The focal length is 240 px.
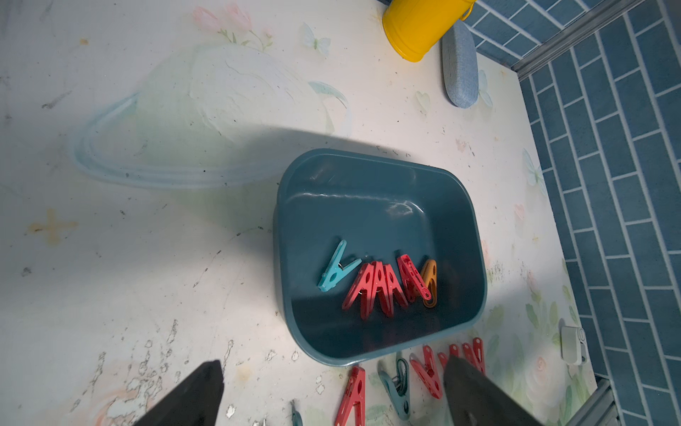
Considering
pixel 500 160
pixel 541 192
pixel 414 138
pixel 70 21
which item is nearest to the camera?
pixel 70 21

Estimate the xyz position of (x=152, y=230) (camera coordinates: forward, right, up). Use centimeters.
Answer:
(19.2, -14.6, -0.4)

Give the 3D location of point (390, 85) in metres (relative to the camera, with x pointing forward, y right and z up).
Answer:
(0.361, 0.086, 0.198)

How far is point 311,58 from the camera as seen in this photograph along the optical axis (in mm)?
300

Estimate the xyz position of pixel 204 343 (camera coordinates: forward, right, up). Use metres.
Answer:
(0.195, -0.106, -0.090)

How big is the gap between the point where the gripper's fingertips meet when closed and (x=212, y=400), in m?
0.045

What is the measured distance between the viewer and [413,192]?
0.314 meters

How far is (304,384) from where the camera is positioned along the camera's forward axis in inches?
8.91

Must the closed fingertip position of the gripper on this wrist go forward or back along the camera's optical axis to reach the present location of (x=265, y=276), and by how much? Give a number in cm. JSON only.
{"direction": "forward", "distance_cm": 13.2}

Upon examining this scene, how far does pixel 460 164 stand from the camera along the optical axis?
0.415 m

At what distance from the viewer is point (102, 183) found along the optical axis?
0.183 meters

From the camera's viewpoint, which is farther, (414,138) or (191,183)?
(414,138)

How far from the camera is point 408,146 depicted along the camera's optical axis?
0.356 meters

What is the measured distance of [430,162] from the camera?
374 millimetres

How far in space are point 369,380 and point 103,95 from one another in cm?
34.8

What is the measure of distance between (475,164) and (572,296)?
40.1cm

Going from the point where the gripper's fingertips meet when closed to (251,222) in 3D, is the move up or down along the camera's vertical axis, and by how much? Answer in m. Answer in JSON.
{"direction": "up", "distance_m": 0.053}

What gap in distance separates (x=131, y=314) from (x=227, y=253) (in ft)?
0.253

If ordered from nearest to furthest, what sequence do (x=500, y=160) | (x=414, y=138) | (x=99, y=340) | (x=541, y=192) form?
(x=99, y=340), (x=414, y=138), (x=500, y=160), (x=541, y=192)

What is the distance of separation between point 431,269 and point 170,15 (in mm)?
376

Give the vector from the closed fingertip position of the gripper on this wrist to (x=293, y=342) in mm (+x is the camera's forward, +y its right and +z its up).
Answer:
(133, -38, -54)

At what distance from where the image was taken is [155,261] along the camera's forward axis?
0.623 ft

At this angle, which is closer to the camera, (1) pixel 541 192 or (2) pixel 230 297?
(2) pixel 230 297

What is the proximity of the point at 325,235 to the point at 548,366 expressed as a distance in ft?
1.648

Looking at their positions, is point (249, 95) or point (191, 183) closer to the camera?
point (191, 183)

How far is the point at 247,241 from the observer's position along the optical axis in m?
0.224

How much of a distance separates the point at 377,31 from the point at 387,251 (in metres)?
0.319
